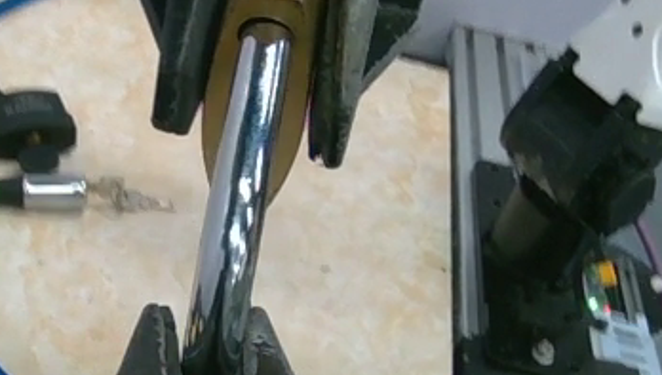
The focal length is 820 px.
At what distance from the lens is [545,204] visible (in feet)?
1.766

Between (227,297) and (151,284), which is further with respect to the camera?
(151,284)

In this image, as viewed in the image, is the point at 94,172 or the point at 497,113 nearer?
the point at 94,172

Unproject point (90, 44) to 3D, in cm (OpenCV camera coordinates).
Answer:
(-19.8, -11.7, 65.9)

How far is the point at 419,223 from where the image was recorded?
604 mm

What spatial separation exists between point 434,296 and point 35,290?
256mm

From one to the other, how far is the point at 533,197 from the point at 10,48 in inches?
16.08

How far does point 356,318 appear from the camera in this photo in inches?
20.47

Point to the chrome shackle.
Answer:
(231, 221)

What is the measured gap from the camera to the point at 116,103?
614mm

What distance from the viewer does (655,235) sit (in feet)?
2.167

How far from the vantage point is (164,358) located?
0.115 metres

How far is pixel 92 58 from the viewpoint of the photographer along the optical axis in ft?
2.125

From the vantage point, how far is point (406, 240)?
1.923ft

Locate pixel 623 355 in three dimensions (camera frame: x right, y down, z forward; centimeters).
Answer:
(18.3, 10.7, 54.9)

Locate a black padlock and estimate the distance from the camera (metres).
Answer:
(12, 117), 0.534 metres

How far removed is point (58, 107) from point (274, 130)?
0.478 meters

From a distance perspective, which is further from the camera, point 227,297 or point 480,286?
point 480,286

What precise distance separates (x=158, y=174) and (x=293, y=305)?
0.139 meters
